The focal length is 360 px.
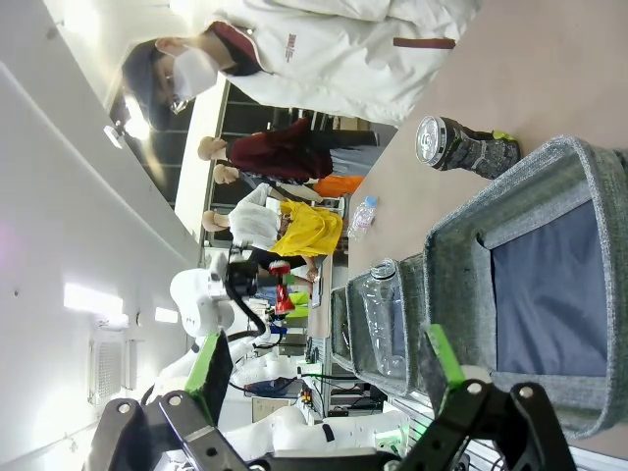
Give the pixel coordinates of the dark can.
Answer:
(457, 144)

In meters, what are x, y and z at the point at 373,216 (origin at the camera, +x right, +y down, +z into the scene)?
(0.167, -0.075, 1.014)

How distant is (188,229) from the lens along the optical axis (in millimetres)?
5414

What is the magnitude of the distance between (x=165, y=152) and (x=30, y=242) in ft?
12.474

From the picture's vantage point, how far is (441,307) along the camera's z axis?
0.440 meters

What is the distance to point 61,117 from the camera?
1889mm

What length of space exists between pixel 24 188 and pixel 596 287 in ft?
7.944

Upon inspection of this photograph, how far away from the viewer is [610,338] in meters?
0.163

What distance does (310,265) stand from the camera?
311.5cm

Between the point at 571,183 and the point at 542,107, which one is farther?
the point at 542,107

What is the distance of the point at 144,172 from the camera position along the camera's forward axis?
344.2cm

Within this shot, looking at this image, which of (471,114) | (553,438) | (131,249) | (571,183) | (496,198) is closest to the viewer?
(553,438)

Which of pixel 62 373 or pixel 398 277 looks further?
pixel 62 373

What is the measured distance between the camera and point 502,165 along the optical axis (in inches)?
14.89

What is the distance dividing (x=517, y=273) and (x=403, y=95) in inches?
19.78

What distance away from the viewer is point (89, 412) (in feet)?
6.912

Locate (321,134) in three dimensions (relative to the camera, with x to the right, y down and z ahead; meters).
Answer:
(0.044, -0.758, 2.436)

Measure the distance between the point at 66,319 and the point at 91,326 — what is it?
1.168 ft
